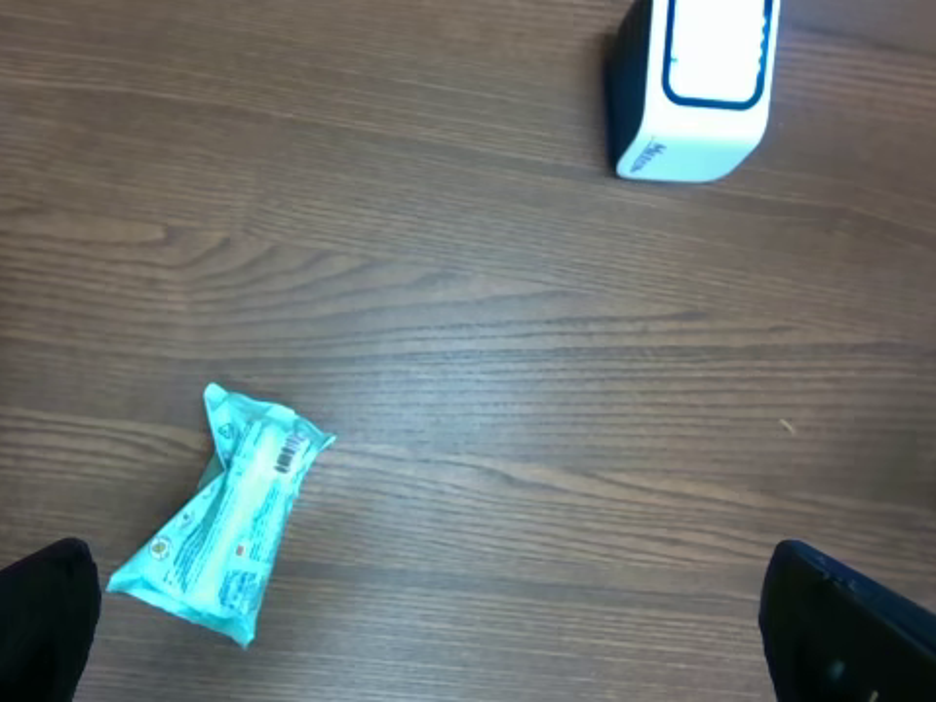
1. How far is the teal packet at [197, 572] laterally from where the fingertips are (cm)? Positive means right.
-11.8
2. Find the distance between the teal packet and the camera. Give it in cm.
33.5
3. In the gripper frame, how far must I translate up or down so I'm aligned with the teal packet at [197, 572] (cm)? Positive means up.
-18.0
